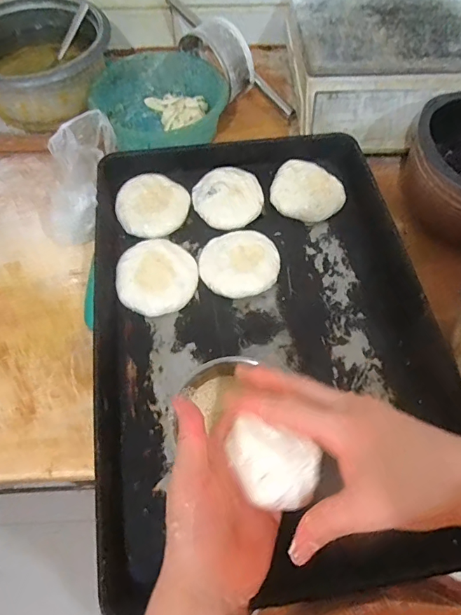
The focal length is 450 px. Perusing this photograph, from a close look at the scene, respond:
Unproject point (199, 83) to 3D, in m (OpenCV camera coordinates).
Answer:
(-0.055, -0.399, 0.793)

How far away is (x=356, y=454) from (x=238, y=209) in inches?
18.14

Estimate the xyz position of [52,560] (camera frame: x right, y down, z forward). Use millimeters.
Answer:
(-523, 743, 1309)

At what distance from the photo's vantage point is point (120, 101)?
788mm

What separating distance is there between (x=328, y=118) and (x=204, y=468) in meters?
0.594

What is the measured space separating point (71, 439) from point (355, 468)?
0.377 metres

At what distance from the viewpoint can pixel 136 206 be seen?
2.177 feet

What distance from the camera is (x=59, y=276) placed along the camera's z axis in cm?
64.9

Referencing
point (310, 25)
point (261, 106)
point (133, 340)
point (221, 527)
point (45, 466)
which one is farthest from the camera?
point (261, 106)

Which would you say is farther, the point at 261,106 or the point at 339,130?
the point at 261,106

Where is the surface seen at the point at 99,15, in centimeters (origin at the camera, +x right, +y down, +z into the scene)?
(-21.9, -48.9, 74.8)

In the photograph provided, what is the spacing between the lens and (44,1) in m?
0.779

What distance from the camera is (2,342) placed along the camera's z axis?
0.606 meters

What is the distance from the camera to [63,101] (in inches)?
28.32

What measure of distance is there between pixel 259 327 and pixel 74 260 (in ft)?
0.969

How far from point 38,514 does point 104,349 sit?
3.501ft

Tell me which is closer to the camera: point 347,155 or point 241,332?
point 241,332

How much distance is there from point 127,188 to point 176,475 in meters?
0.497

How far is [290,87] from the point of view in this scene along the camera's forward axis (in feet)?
2.747

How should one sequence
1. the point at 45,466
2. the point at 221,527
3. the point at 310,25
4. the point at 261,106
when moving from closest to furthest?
1. the point at 221,527
2. the point at 45,466
3. the point at 310,25
4. the point at 261,106

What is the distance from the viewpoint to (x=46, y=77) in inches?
26.83

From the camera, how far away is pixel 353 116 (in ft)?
2.317

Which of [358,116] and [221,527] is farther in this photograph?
[358,116]
